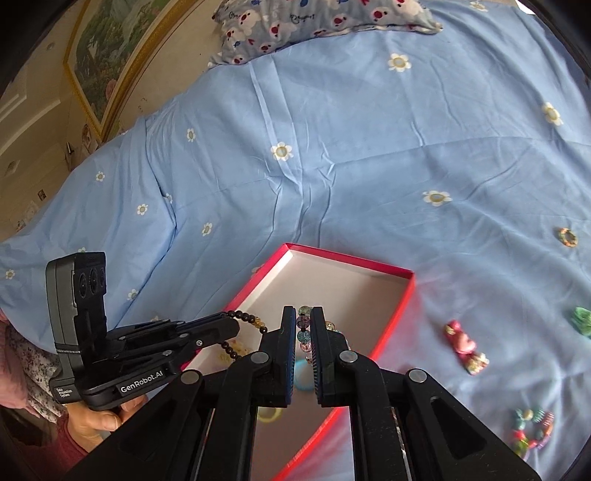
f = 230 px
1. What's the camera's distance to pixel (x=202, y=340)?
a: 6 inches b: 20 inches c: 11 inches d: 36 inches
a
2. If you measured from the camera, would pixel (x=412, y=338) or pixel (x=409, y=246) be closer?
a: pixel (x=409, y=246) b: pixel (x=412, y=338)
b
3. whether pixel (x=253, y=201) is farther from the viewer than pixel (x=366, y=133)
a: Yes b: No
a
4. the depth at pixel (x=420, y=336)?
a: 4 inches b: 8 inches
b
5. What depth would a depth sensor at the camera report for pixel (x=262, y=274)?
a: 7 inches b: 27 inches c: 3 inches d: 14 inches
d
